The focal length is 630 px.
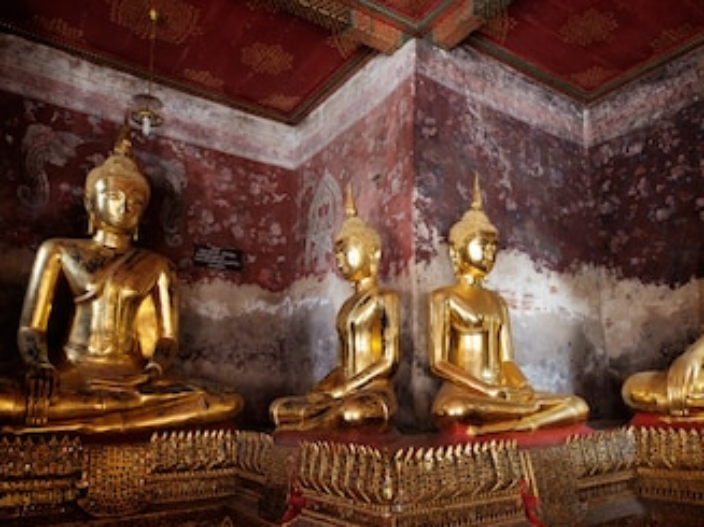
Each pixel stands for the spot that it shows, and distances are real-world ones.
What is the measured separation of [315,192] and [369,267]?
1.61 meters

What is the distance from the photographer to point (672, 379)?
3.22 metres

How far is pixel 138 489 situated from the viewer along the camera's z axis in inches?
127

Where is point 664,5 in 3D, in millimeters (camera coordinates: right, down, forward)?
(2128, -1749, 4233)

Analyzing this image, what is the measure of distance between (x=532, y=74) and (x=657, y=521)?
11.9 feet

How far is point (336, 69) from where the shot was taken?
5.19m

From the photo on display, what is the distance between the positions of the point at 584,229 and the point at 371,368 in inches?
100

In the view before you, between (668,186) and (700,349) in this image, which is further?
(668,186)

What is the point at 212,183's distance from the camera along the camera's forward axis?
556cm

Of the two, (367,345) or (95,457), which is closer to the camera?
(95,457)

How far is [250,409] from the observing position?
210 inches

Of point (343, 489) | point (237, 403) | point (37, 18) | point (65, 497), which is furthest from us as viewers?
point (37, 18)

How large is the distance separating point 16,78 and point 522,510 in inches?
176

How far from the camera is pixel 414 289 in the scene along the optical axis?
4203 millimetres

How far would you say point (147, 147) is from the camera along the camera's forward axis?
5305 mm

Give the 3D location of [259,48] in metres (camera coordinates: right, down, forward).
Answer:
(-0.67, -1.59, 4.95)

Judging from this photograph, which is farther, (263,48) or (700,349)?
(263,48)

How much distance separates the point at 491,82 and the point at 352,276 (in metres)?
2.03

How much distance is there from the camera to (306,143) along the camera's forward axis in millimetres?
5812

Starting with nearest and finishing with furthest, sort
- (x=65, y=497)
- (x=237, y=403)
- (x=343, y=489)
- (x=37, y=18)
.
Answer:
(x=343, y=489)
(x=65, y=497)
(x=237, y=403)
(x=37, y=18)

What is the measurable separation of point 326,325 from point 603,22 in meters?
3.03

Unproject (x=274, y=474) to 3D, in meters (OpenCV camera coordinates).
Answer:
(-0.37, 1.03, 3.06)

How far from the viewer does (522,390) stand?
11.4ft
